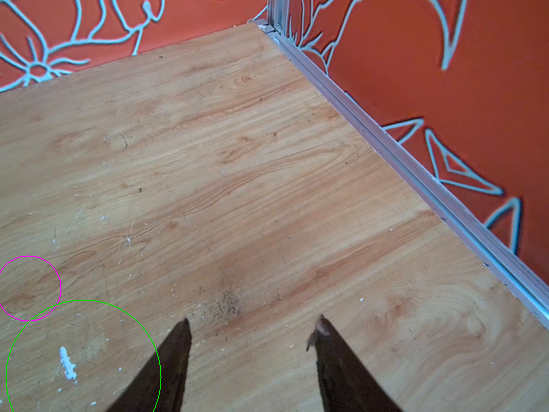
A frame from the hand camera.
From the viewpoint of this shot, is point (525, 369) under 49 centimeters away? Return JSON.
{"value": true}

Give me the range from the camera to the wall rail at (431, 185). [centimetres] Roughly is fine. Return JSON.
{"value_cm": 34}

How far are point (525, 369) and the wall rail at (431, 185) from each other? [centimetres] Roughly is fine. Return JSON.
{"value_cm": 20}

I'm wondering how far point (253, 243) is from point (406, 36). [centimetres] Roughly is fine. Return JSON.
{"value_cm": 31}

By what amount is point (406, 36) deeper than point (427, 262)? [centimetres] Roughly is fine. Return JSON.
{"value_cm": 7}

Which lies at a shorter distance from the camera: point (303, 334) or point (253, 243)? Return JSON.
{"value": "point (303, 334)"}

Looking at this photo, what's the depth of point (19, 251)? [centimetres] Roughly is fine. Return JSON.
{"value_cm": 22}

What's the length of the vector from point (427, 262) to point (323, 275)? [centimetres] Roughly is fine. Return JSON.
{"value_cm": 10}

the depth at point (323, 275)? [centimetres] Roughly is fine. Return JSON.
{"value_cm": 23}

